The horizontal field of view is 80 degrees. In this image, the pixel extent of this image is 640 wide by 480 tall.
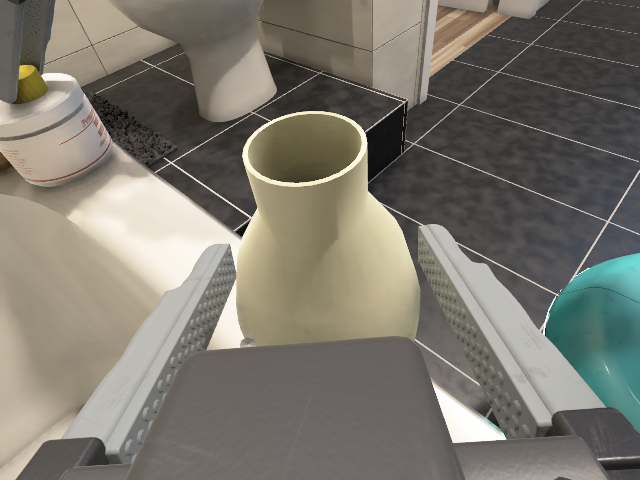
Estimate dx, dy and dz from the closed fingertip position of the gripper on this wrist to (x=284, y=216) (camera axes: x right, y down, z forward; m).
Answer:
(-0.010, -0.011, -0.078)

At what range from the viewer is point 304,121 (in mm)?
103

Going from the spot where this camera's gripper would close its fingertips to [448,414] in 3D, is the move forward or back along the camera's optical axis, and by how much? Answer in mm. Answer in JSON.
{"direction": "forward", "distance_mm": 45}

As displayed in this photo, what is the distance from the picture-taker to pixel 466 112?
4.599 feet

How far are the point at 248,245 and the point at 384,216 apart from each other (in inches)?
1.59

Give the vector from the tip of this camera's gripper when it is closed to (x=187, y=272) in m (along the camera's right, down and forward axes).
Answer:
(-0.105, 0.020, 0.131)

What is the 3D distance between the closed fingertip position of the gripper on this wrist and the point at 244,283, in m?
0.061

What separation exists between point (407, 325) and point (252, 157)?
0.070 meters

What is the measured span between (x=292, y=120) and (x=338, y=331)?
58 mm

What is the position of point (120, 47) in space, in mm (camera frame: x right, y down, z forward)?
(-759, -732, 1462)

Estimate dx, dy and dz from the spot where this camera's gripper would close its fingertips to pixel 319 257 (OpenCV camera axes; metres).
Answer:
(-0.002, -0.001, -0.071)

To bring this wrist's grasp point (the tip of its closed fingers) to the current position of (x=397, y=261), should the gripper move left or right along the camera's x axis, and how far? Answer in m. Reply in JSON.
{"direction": "right", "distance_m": 0.020}

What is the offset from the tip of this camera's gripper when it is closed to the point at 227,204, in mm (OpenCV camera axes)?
(-223, -90, 749)

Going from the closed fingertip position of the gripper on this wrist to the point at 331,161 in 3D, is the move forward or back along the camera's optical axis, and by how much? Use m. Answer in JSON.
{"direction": "back", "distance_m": 0.057}

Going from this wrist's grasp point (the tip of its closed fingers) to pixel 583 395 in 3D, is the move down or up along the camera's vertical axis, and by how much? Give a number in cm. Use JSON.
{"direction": "down", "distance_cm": 2.6}

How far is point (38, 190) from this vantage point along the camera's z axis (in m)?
0.399

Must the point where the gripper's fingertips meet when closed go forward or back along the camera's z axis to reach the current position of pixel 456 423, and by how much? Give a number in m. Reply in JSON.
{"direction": "forward", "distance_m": 0.042}

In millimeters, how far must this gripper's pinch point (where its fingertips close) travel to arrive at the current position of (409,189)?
1044

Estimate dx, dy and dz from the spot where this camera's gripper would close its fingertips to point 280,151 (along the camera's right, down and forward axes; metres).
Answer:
(-0.013, -0.030, -0.062)

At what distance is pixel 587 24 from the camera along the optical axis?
69.58 inches
